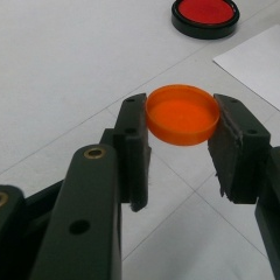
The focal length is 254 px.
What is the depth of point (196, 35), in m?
0.246
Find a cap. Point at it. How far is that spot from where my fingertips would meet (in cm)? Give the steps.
Where the fingertips would meet: at (173, 129), depth ≈ 10.8 cm
Cap: at (182, 114), depth ≈ 8.7 cm
Ahead = object depth - fingertip depth = 8.7 - 10.8 = -2.1 cm
Right of the fingertips ≈ 0.2 cm
Down from the fingertips ≈ -0.4 cm
Distance = sqrt(ahead^2 + right^2 + down^2) = sqrt((-2.1)^2 + 0.2^2 + (-0.4)^2) = 2.1 cm
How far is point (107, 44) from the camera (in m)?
0.238
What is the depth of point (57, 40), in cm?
23.9
